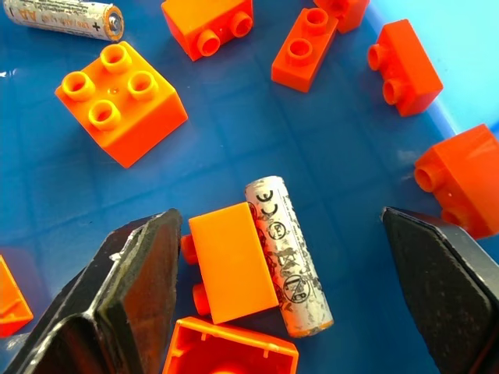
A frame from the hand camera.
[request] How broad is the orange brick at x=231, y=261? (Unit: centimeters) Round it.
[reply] roughly 2 cm
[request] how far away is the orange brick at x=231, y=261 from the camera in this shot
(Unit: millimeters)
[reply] roughly 88 mm
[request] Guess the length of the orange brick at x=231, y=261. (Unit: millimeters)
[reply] roughly 30 mm
